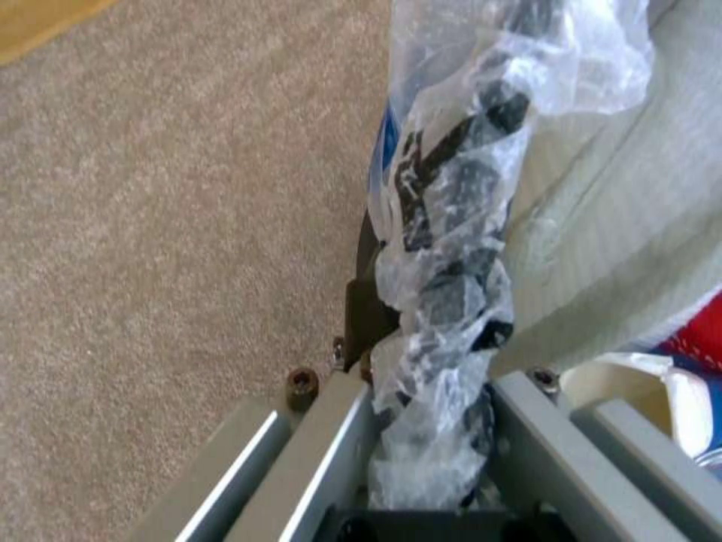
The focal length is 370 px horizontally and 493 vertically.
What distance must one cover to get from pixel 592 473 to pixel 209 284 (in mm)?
371

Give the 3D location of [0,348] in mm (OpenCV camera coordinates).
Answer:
(-350, 53, 351)

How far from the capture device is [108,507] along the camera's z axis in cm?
34.3

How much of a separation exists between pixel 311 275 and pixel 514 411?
1.044 ft

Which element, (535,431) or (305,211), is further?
(305,211)

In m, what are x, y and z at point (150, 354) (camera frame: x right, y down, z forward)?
(-0.211, 0.060, 0.366)

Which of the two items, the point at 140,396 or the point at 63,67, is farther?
the point at 63,67

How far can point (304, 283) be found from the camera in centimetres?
39.1

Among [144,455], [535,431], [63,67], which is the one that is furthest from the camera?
[63,67]

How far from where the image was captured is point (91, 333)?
14.25 inches

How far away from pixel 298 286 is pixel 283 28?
0.238m

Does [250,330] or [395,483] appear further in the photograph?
[250,330]

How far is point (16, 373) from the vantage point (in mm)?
349

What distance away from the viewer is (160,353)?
367 millimetres

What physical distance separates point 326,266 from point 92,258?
24.1cm

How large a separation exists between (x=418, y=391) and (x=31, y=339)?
43.0 cm

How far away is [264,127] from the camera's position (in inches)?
16.14

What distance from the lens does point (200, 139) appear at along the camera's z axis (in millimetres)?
400

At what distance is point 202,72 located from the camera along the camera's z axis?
0.411 meters

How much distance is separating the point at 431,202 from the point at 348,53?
396 millimetres

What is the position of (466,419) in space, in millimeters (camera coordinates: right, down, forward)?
(28, 28, 94)

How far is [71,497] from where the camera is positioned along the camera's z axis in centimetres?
34.0

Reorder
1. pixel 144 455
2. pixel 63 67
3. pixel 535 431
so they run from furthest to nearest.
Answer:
pixel 63 67, pixel 144 455, pixel 535 431
